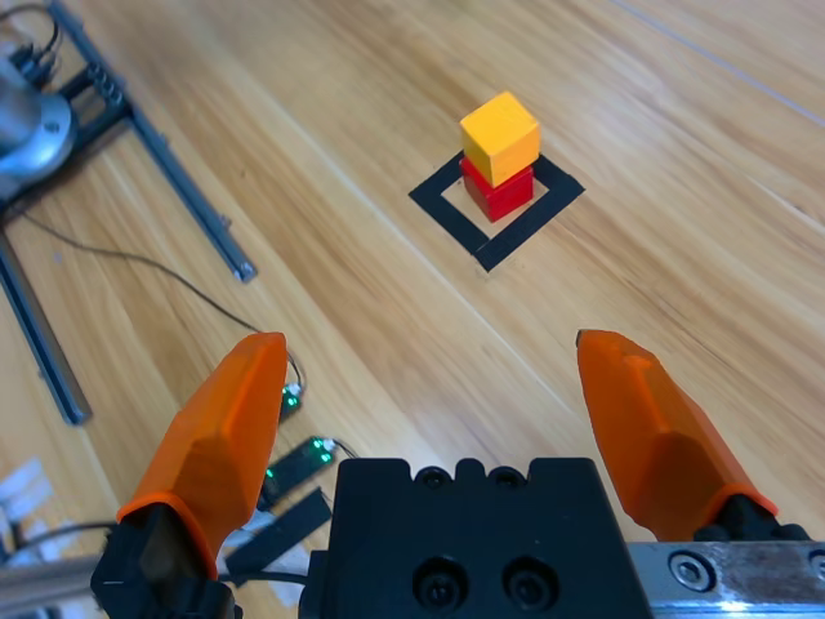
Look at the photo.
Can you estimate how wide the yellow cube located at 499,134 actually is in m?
~0.051 m.
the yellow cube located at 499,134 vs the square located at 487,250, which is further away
The square.
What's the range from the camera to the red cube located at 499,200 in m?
~0.380 m.
